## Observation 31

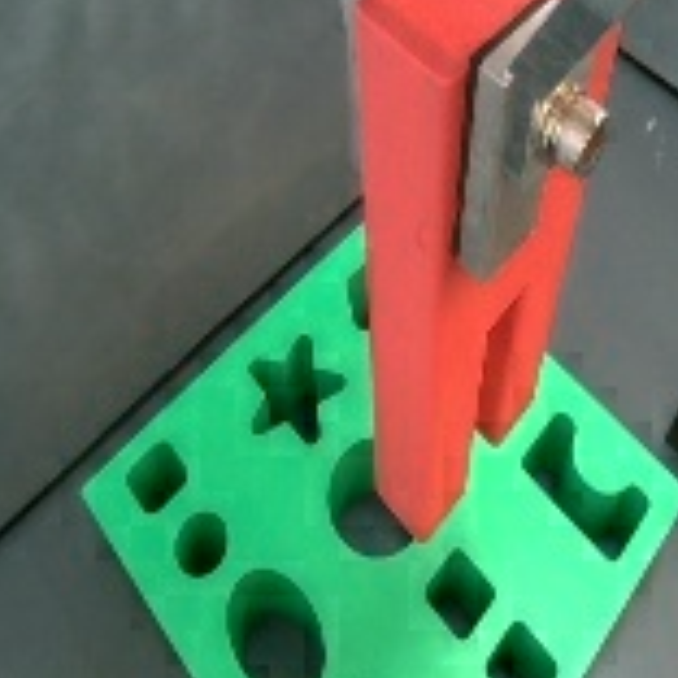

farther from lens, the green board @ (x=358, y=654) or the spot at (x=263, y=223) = spot at (x=263, y=223)
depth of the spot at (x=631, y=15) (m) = 0.581
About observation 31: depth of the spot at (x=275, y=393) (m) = 0.420
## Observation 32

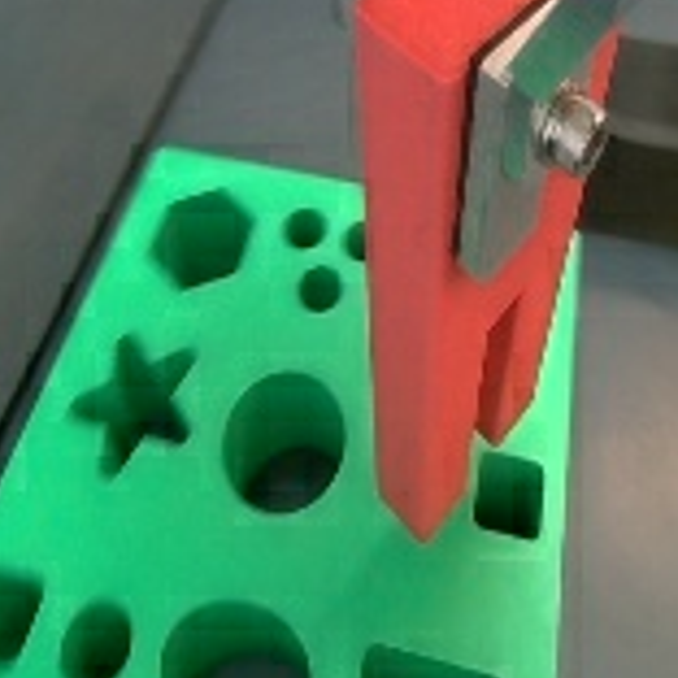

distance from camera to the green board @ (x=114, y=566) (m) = 0.276
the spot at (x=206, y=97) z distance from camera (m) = 0.480
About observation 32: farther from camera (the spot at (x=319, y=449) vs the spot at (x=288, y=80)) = spot at (x=288, y=80)
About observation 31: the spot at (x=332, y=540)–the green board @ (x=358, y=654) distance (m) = 0.045
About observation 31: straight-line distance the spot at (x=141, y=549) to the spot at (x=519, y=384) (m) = 0.215
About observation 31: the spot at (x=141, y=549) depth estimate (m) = 0.355
